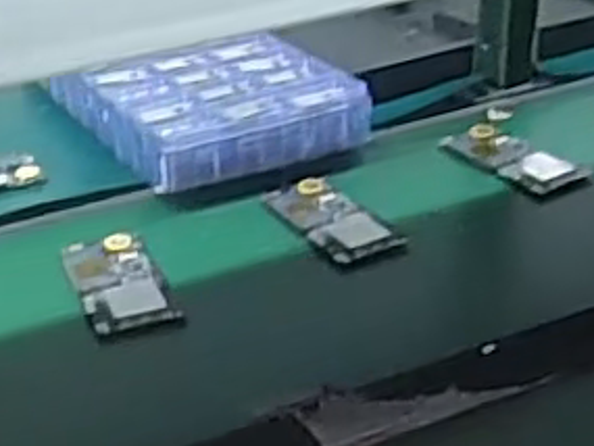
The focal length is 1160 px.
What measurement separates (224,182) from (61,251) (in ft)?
0.529

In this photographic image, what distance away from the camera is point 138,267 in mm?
884

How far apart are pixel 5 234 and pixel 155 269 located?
0.137m

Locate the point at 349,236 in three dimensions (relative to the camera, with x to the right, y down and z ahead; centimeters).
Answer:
(4.0, 1.0, 93.3)

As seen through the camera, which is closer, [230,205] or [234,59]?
[230,205]

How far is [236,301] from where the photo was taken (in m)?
0.853

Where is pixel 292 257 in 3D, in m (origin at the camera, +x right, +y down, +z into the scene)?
(-0.004, 0.026, 0.912)

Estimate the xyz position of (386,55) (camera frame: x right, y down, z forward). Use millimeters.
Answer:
(97, -183, 1276)

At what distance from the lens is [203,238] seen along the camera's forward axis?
92.9 centimetres

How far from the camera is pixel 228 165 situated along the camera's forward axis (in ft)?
3.234

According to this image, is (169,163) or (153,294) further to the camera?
(169,163)

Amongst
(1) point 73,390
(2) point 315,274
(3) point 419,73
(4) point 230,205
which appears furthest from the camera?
(3) point 419,73

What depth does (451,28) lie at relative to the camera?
1278 millimetres

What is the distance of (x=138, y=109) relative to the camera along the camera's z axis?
1027 mm

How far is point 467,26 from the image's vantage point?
1245 mm

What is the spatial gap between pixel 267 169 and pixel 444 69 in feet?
1.009

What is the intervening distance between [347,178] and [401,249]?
0.613 feet

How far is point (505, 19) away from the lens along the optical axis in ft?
3.800

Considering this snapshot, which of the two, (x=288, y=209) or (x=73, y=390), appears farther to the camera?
(x=288, y=209)

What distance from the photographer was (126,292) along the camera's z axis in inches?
33.62

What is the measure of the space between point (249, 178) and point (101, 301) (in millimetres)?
209

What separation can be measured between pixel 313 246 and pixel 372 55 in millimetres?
416

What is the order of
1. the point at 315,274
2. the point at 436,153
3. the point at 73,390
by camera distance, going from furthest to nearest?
the point at 436,153, the point at 315,274, the point at 73,390
